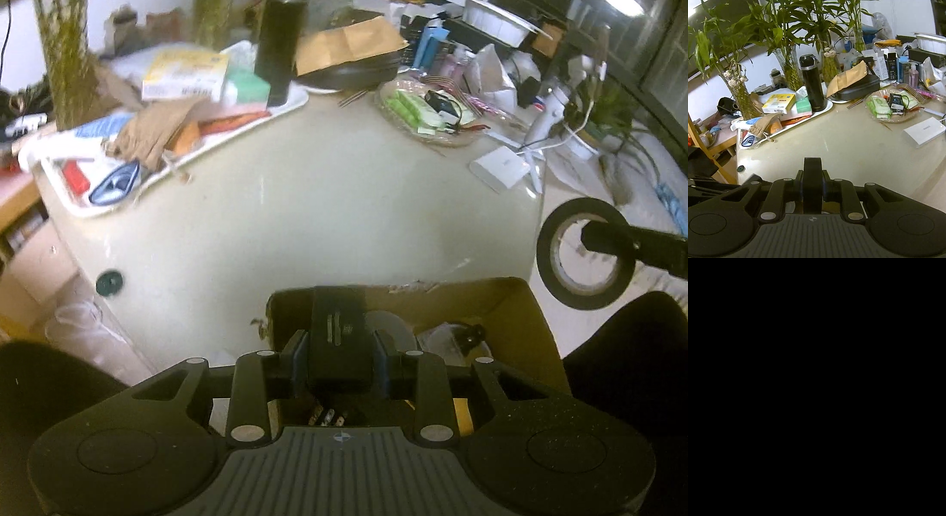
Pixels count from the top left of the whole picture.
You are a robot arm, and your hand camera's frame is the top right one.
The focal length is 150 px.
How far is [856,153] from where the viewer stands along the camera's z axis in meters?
0.41

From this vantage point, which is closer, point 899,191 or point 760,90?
point 899,191

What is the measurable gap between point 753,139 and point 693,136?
41.3 centimetres

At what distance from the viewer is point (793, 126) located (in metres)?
0.56

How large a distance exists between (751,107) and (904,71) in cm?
77.1

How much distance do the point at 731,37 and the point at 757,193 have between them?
62.8cm

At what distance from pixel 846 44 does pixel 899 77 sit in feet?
2.37

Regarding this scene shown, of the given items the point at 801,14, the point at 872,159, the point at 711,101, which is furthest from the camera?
the point at 711,101

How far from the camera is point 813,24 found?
1.920 ft

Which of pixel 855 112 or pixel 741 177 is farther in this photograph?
pixel 855 112

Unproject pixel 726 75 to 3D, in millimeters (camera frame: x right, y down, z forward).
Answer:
(-311, -192, 426)

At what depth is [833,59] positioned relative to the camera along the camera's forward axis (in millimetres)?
714

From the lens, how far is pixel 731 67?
394mm

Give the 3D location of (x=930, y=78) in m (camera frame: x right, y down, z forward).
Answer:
(0.523, -0.244, 0.511)

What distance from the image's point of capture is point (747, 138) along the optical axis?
0.50 m

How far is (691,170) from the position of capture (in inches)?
17.85

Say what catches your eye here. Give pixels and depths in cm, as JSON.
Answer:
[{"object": "white tray", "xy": [826, 108], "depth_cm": 63.4}, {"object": "beige table", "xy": [844, 147], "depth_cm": 44.2}, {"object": "white box", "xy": [923, 131], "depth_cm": 37.8}, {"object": "black flask", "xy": [812, 83], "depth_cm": 56.5}]

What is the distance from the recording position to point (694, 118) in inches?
37.13
